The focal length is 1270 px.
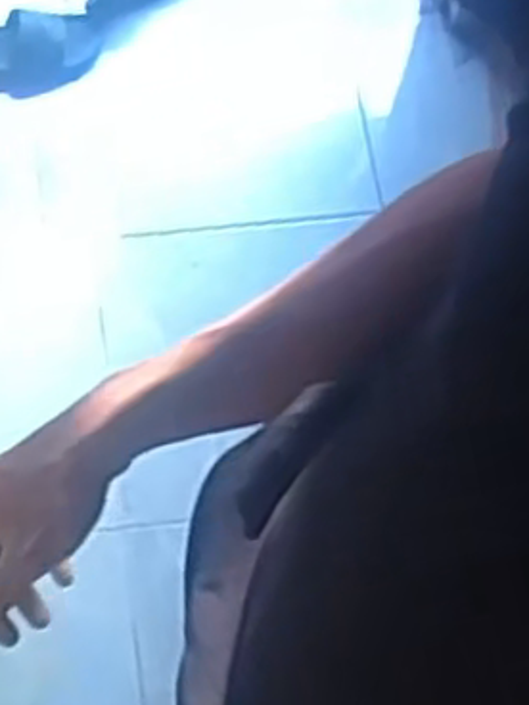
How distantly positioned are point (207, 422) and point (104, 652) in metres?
0.95

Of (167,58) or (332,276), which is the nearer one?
(332,276)

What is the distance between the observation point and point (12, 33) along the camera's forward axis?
1.79m

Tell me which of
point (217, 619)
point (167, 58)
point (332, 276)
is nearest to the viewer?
point (217, 619)

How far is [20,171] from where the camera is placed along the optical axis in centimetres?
180.9

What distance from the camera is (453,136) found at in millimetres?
1830

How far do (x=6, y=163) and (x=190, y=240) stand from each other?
29.8cm

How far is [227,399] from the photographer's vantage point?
0.61 meters

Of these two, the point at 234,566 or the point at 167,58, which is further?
the point at 167,58

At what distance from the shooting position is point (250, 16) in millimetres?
2028

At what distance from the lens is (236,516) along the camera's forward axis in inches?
21.71

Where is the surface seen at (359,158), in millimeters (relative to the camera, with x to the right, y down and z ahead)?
(131, -273, 1795)

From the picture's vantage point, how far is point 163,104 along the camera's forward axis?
6.555 feet

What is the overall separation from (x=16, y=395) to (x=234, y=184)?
438mm

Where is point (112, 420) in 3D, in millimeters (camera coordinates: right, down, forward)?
(-71, 32, 591)

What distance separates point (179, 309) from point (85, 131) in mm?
350

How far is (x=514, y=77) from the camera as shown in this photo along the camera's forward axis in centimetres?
180.4

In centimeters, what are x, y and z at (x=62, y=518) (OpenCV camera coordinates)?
(-9.8, 8.0, 60.9)

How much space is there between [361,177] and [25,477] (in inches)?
49.20

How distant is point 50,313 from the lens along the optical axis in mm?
1718

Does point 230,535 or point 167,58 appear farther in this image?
point 167,58

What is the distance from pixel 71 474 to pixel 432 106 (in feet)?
4.30

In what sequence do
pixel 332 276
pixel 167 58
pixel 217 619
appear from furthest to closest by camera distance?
pixel 167 58
pixel 332 276
pixel 217 619
